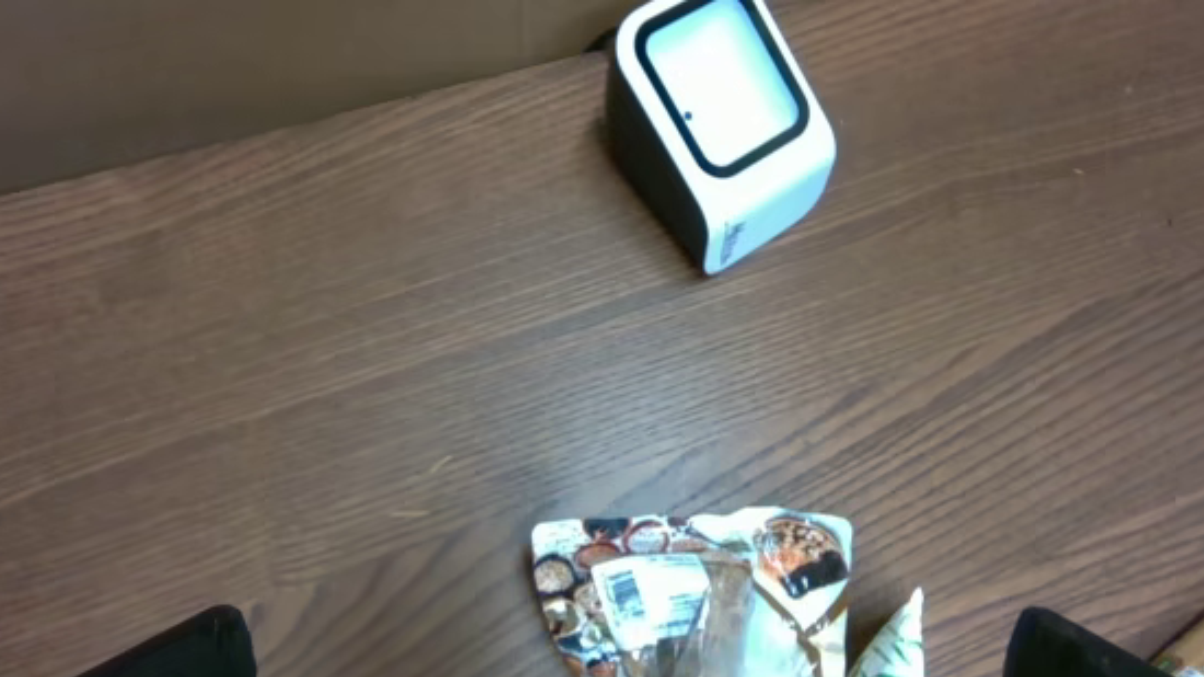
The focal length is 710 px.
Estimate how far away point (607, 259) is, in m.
0.404
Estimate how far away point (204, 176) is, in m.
0.396
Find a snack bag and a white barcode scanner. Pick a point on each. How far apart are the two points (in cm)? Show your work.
Snack bag: at (695, 605), depth ~ 31.3 cm
White barcode scanner: at (719, 130), depth ~ 35.0 cm
Offset across the image ~ 22.4 cm
Depth offset = 35.0 - 31.3 = 3.7 cm
Total distance = sqrt(offset across the image**2 + depth offset**2) = sqrt(22.4**2 + 3.7**2) = 22.7 cm
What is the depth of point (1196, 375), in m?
0.420
